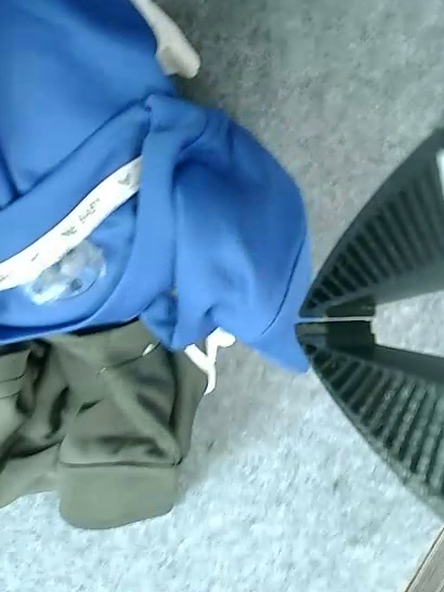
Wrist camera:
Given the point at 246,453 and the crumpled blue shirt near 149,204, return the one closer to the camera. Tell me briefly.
The crumpled blue shirt near 149,204 is closer to the camera.

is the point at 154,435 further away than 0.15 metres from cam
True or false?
True.

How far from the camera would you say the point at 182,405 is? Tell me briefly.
About 0.236 metres from the camera.

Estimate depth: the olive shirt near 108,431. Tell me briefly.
I'd say 0.234 metres.

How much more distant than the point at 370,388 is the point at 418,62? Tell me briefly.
0.123 metres more distance.

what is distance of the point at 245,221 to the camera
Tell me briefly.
It's about 0.164 metres away.

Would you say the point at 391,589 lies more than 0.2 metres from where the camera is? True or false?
True.

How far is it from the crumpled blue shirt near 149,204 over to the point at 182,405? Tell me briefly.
Estimated: 0.112 metres.

